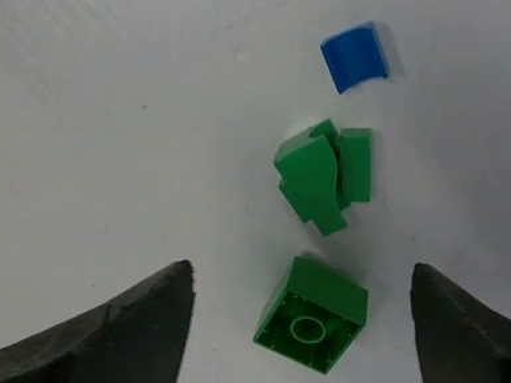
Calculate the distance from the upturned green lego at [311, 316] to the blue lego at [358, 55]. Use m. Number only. 0.092
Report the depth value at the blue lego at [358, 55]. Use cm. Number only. 15.6
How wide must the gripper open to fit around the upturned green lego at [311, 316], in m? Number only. 0.033
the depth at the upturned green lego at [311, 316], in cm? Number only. 18.8
